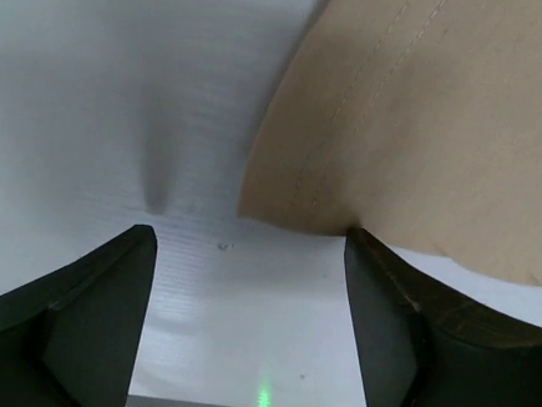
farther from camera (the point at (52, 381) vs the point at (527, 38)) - the point at (527, 38)
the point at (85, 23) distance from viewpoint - 10 centimeters
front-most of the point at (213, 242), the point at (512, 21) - the point at (512, 21)
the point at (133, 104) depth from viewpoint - 12 centimeters
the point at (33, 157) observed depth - 13 centimeters
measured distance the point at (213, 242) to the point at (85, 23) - 8 centimeters
